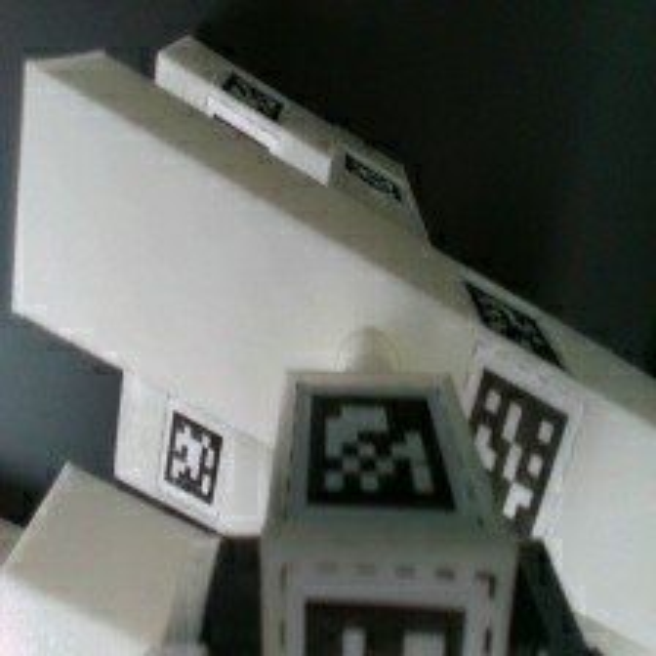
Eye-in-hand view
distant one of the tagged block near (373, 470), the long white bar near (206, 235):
long white bar
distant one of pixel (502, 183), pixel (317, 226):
pixel (502, 183)
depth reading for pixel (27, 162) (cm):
9.3
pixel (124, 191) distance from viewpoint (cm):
9.4
